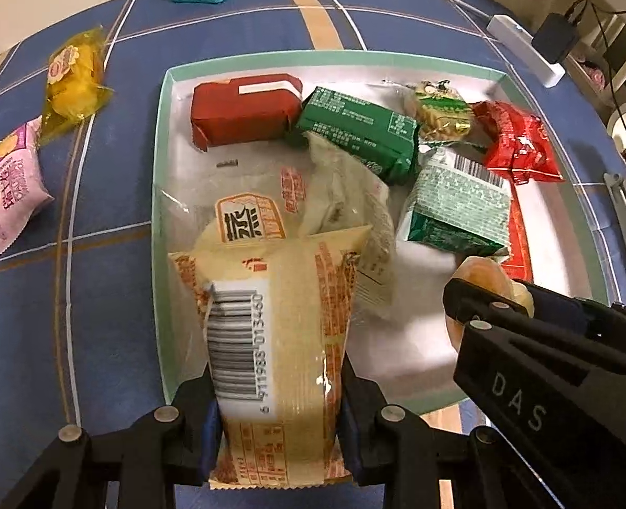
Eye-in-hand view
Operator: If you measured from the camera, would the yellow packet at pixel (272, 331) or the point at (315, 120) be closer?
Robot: the yellow packet at pixel (272, 331)
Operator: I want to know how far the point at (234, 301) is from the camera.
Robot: 85 millimetres
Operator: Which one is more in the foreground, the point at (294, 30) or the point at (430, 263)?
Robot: the point at (430, 263)
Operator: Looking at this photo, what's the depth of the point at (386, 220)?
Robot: 156 millimetres
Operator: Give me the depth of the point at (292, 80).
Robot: 196 millimetres
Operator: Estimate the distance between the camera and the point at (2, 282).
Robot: 150 millimetres
